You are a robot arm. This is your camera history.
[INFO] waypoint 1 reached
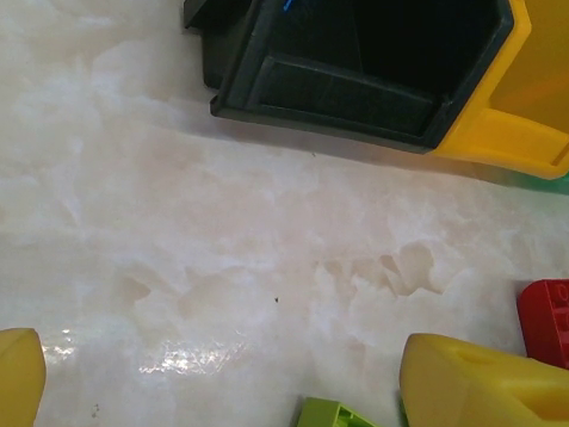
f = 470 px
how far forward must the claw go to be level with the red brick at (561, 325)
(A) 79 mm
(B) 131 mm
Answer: B
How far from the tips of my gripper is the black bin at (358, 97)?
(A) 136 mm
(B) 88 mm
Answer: A
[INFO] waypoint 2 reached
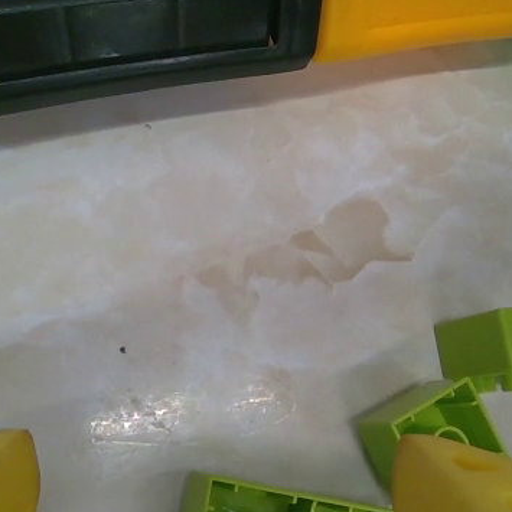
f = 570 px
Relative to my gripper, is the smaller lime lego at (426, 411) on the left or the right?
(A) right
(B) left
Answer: A
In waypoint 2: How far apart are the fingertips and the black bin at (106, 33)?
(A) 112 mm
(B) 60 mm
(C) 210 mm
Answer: A
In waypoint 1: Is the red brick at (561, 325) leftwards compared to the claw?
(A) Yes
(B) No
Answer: B
